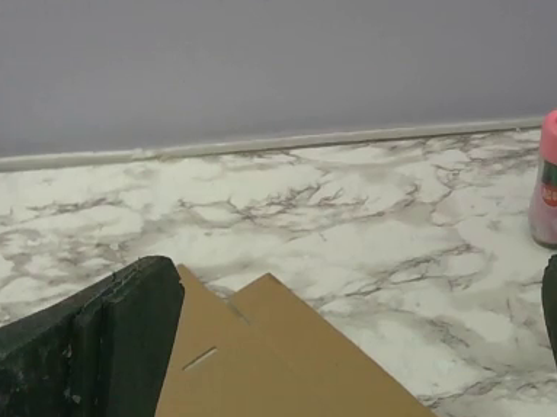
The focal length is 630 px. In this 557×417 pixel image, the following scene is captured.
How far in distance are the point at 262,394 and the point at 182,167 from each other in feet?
1.076

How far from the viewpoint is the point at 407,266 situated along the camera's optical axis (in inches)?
22.08

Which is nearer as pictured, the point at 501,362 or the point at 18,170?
the point at 501,362

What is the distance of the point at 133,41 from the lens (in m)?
0.709

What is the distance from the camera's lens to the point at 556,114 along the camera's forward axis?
0.484 m

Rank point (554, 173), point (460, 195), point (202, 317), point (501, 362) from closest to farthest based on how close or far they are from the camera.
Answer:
point (501, 362) < point (554, 173) < point (202, 317) < point (460, 195)

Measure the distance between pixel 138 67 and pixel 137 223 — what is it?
181 millimetres

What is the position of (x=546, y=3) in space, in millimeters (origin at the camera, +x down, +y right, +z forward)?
(-222, 288, 639)

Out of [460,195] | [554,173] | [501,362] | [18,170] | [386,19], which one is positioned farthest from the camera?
[18,170]

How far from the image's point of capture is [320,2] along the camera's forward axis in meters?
0.663

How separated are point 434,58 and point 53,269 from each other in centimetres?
45.0

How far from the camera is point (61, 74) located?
29.24 inches

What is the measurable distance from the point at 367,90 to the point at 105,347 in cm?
64.4

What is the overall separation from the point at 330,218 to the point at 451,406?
9.38 inches

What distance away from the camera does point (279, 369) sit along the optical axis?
1.633ft

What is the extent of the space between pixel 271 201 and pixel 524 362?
12.16 inches

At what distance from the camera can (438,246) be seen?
0.574 metres

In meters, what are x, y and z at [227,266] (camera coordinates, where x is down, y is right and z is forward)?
(0.053, -0.044, 0.599)

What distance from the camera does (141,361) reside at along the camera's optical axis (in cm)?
13.3

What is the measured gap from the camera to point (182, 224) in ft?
2.160

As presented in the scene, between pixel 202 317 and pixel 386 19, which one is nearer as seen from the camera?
pixel 202 317

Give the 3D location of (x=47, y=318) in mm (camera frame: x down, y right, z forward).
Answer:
(18, -37, 110)

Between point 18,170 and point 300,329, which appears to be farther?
point 18,170
